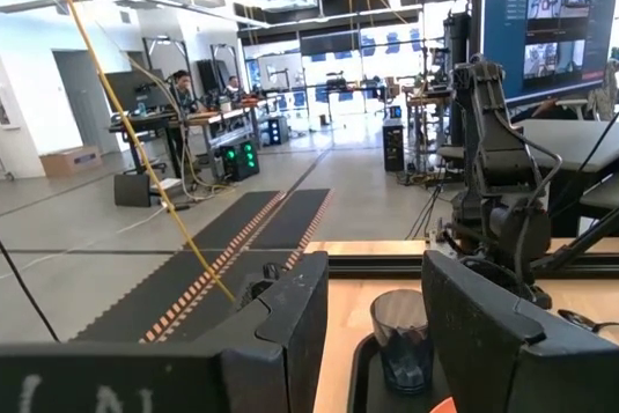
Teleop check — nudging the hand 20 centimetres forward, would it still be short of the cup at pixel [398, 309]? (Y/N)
Y
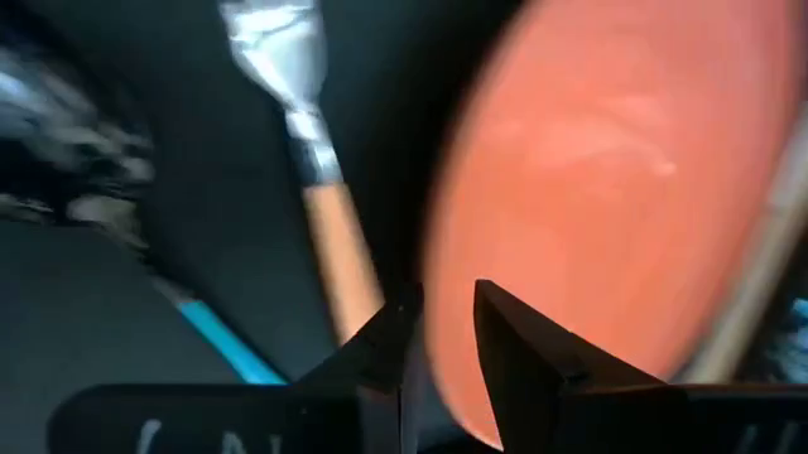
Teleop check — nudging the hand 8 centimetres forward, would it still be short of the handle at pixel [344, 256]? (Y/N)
N
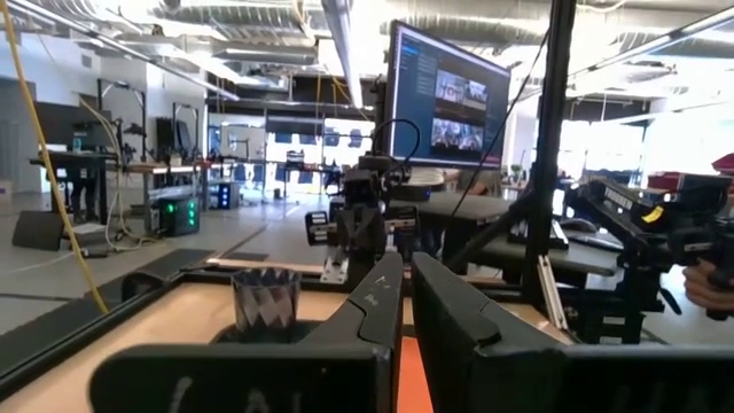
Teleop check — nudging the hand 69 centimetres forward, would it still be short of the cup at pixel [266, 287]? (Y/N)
N
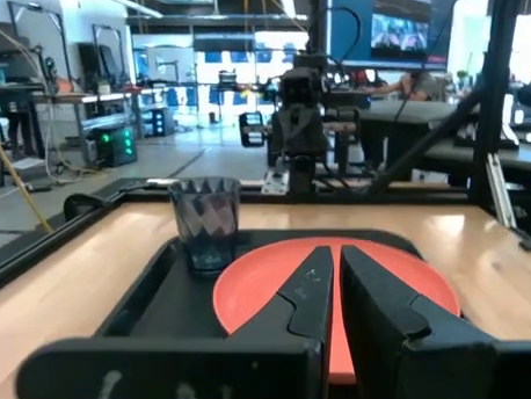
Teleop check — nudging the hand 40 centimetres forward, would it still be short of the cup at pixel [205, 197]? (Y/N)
N
